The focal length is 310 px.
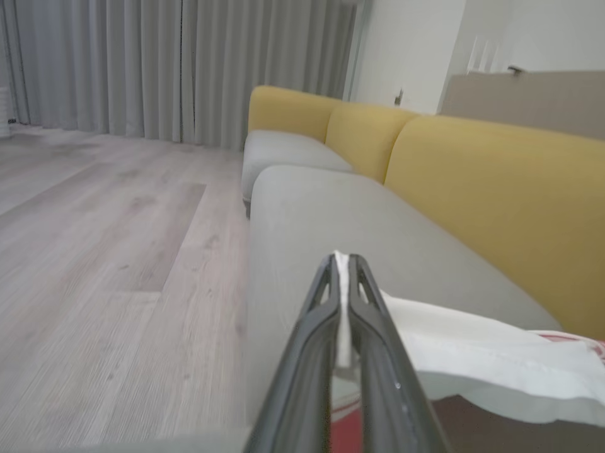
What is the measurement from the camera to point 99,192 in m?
1.702

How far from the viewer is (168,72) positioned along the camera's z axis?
2.965 m

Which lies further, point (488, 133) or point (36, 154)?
point (36, 154)

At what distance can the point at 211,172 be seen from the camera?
2355mm

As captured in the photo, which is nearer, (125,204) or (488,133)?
(488,133)

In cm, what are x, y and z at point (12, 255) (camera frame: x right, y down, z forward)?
(-94.6, 9.7, 108.6)

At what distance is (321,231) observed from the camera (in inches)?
27.22

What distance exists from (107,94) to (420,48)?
270.4cm

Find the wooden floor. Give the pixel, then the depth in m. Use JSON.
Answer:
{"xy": [64, 251], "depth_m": 1.152}

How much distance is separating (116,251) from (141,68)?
242.3cm

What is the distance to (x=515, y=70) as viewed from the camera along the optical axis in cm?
109.9

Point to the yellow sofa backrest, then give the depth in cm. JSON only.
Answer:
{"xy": [537, 208], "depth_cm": 64.0}

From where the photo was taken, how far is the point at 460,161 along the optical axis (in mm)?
926

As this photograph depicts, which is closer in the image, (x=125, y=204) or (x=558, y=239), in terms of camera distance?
(x=558, y=239)

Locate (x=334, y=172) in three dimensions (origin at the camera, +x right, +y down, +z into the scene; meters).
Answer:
(0.136, -0.226, 1.298)

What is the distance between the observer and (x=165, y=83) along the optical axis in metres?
2.994

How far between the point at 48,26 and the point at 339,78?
250.1 cm

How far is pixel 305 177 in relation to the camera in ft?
3.707

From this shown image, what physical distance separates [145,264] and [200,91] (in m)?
2.427
